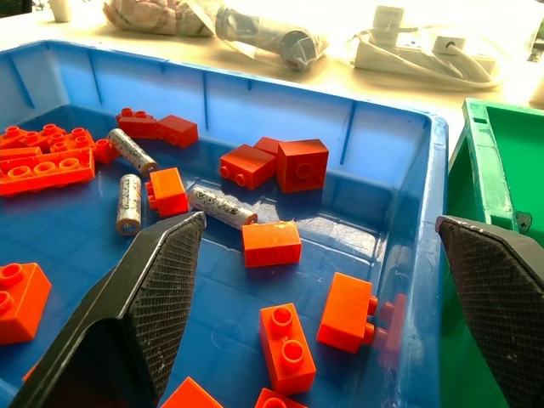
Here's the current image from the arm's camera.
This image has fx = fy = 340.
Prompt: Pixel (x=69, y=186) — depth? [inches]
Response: 10.1

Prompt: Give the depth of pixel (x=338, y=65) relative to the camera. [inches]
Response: 21.1

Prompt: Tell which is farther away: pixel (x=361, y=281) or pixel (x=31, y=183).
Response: pixel (x=31, y=183)

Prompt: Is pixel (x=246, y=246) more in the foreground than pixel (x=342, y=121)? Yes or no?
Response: yes

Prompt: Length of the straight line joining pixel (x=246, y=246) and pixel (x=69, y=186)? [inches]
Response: 6.2

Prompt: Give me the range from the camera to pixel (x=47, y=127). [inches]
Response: 11.3

